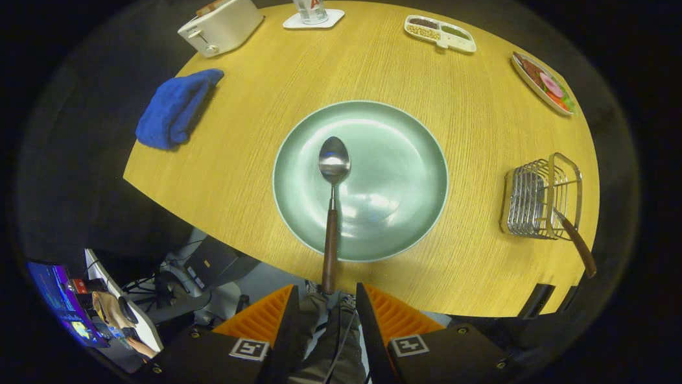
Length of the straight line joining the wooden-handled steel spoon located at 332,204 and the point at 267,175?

about 4.3in

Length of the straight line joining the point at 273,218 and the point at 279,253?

about 2.2in

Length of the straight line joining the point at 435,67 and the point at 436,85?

about 2.4in

